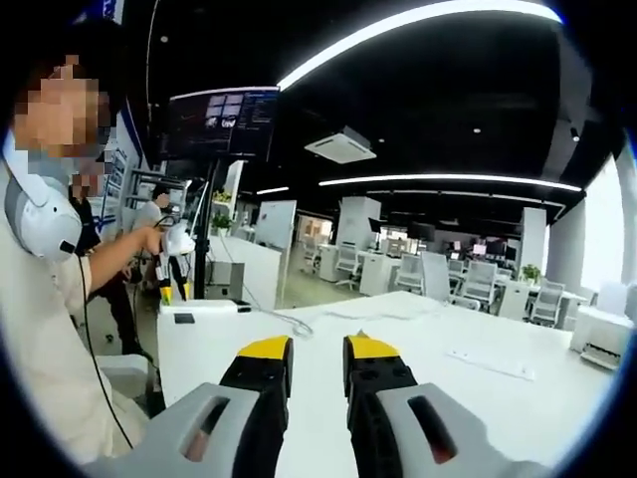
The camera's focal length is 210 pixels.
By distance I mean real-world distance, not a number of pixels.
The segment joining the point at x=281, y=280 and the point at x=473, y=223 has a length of 4.9 meters.
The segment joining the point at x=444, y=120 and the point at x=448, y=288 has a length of 2.2 meters.
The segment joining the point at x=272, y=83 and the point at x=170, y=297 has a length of 2.6 meters.
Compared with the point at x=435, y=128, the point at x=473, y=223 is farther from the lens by 2.0 meters.
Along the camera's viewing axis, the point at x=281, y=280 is 2.5 meters out.
